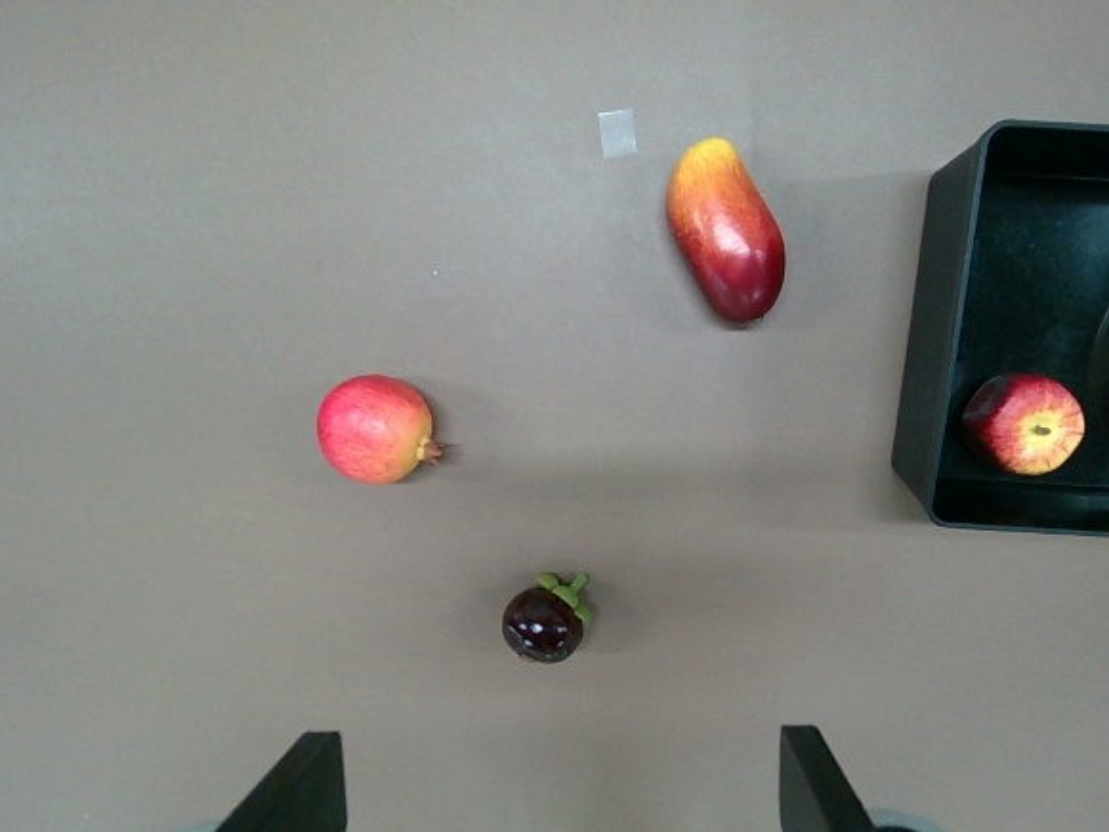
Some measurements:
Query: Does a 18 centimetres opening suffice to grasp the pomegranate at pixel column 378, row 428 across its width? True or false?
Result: true
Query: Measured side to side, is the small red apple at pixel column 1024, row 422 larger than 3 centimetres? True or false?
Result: true
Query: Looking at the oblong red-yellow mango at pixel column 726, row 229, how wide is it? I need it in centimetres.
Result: 6.1 centimetres
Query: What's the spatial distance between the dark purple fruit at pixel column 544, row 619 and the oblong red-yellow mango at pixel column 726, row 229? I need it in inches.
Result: 11.8 inches
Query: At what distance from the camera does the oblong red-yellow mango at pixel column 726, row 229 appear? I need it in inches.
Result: 18.6 inches
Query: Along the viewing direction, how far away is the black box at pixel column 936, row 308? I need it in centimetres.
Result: 47.9 centimetres
